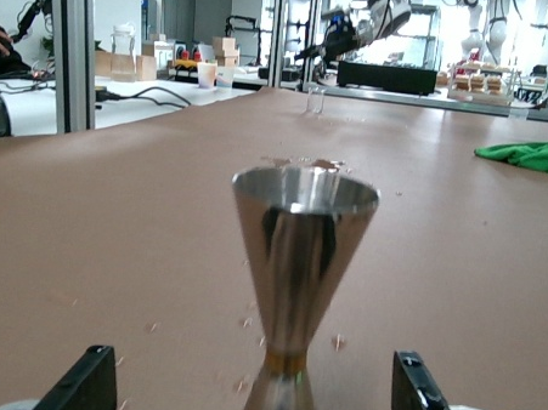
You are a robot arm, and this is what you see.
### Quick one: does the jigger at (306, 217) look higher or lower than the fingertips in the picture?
Higher.

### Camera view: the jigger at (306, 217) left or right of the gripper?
Right.

